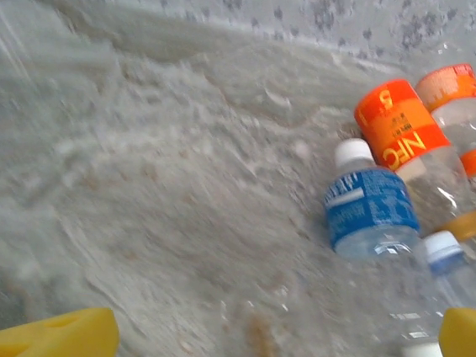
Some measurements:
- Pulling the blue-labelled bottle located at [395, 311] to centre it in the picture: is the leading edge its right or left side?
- Left
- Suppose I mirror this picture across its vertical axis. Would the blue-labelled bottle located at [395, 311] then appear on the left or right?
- Left
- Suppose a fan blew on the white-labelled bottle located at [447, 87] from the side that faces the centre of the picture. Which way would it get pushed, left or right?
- Right
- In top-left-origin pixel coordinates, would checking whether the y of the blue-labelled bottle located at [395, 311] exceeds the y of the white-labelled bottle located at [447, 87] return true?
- Yes
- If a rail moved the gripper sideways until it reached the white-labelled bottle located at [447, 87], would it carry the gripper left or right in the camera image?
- Right
